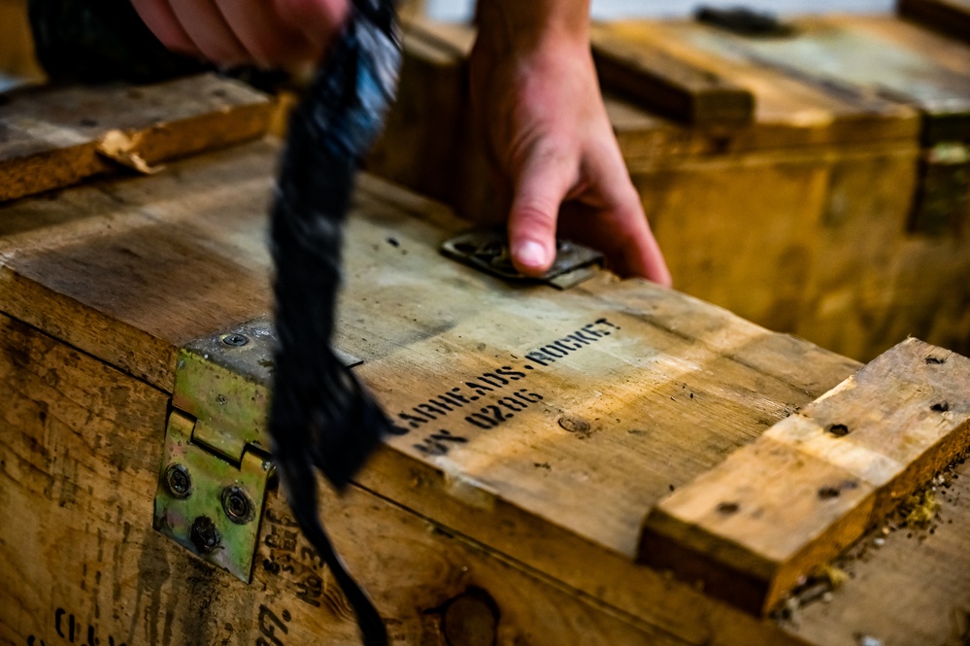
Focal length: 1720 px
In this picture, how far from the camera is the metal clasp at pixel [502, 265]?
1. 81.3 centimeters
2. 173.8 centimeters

1.

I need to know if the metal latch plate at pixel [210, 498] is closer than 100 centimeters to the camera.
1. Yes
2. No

1.

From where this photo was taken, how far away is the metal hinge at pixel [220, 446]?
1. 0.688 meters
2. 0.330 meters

1.

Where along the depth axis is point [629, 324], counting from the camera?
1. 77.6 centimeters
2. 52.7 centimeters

1.

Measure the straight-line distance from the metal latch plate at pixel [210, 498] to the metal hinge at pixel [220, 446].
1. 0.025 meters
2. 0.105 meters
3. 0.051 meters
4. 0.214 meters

1.

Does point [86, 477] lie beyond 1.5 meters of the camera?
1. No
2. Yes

1.

